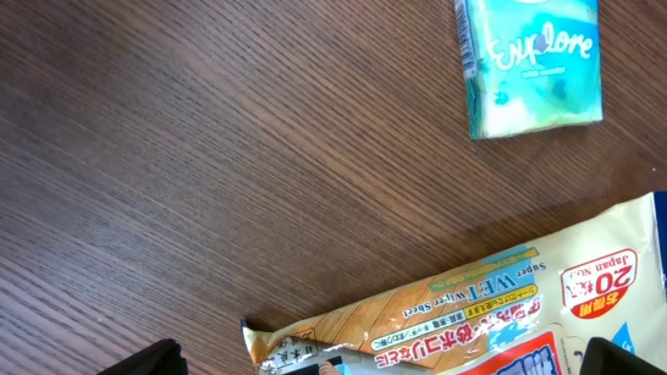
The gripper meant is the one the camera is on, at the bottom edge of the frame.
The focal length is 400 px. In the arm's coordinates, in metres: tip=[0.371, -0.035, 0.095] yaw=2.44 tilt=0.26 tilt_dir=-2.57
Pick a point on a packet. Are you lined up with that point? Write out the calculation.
Packet: at (441, 360)
Spot straight below the gripper: (366, 244)
Gap right in the picture ~ 0.034 m
Gap up in the picture ~ -0.048 m
Picture right, in the arm's axes = (cos(yaw), sin(yaw)) = (cos(2.44), sin(2.44)) = (-0.764, 0.645)
Picture up, in the arm's axes = (-sin(yaw), cos(yaw)) = (-0.645, -0.764)
Move = gap right * picture right + gap up * picture up = 0.034 * (-0.764, 0.645) + (-0.048) * (-0.645, -0.764) = (0.005, 0.059) m
New position = tip + move = (0.371, -0.035) + (0.005, 0.059) = (0.376, 0.024) m
Length of the move = sqrt(0.005**2 + 0.059**2) = 0.059 m
Lined up (within 0.02 m)? 0.059 >= 0.02, so no
